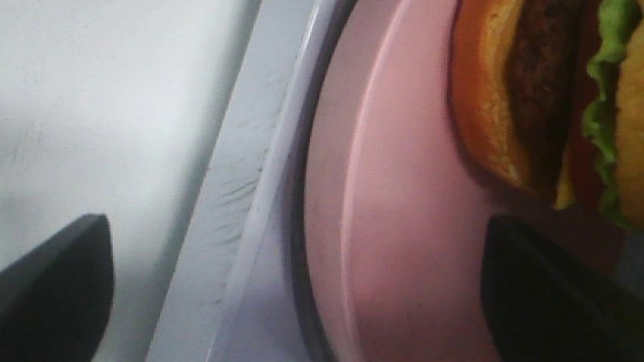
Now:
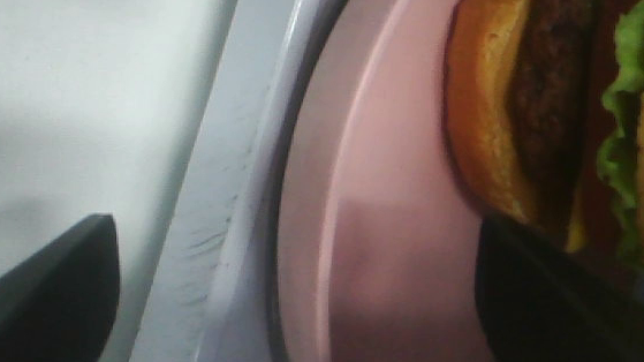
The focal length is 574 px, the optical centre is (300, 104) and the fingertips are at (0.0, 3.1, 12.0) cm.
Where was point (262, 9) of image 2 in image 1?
out of view
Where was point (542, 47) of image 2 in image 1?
[536, 26]
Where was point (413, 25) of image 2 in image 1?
[423, 7]
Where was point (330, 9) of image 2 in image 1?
out of view
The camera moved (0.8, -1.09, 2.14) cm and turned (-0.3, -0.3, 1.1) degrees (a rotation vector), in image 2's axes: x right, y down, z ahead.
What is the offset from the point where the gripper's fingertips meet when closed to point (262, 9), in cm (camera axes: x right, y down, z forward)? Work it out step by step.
Same point in image 1: out of view, so can't triangulate
Depth by eye ≈ 15.8 cm
Right of the camera = (x − centre x) × depth / focal length = (262 − 300) × 15.8 / 574 = -1.0 cm
Down from the camera = (y − centre y) × depth / focal length = (9 − 104) × 15.8 / 574 = -2.6 cm
From the fingertips = (right, down, depth) − fingertips = (-1.0, -2.6, 15.8) − (0.0, 3.1, 12.0) = (-1.0, -5.7, 3.8) cm
Between the fingers? no
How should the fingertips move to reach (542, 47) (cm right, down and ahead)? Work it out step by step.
Same point in image 1: (536, 26)
Lens distortion: small
With the camera's turn undone = (536, 26) rotated by (0.3, 0.3, -1.1) degrees = (538, 18)
Shift in y = 18 − 47 = -29 px
Pixels from centre = 18 − 104 = -86 px
Depth = (focal length × move down − pixels from centre × move ahead) / shift = (574 × (-1.09) − (-86) × 2.14) / (-29) = (-625.66 − (-184.04)) / (-29) = -441.62 / (-29) = 15.2 cm
Right of the camera = (x − centre x) × depth / focal length = (542 − 300) × 15.2 / 574 = 6.4 cm
Down from the camera = (y − centre y) × depth / focal length = (47 − 104) × 15.2 / 574 = -1.5 cm
From the fingertips = (right, down, depth) − fingertips = (6.4, -1.5, 15.2) − (0.0, 3.1, 12.0) = (6.4, -4.6, 3.2) cm
Between the fingers? no
